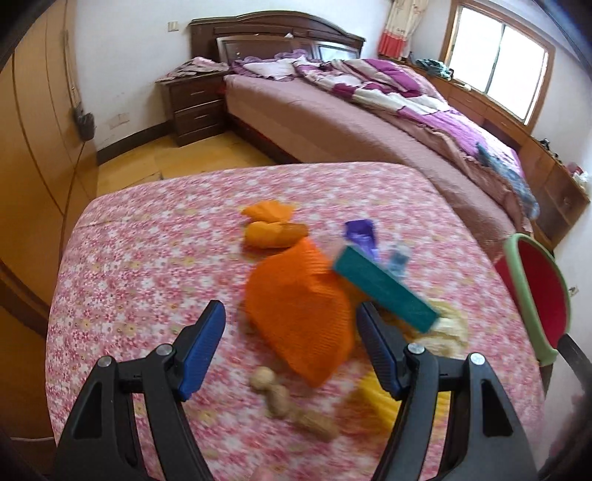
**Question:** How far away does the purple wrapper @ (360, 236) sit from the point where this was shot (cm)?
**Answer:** 21.2

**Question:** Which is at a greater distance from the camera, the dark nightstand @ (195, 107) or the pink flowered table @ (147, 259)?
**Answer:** dark nightstand

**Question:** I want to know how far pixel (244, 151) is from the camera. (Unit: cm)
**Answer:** 139.7

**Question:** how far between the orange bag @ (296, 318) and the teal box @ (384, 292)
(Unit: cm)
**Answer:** 5.8

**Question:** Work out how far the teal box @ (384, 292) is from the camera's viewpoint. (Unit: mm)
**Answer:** 131

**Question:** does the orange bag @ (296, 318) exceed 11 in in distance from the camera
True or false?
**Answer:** false

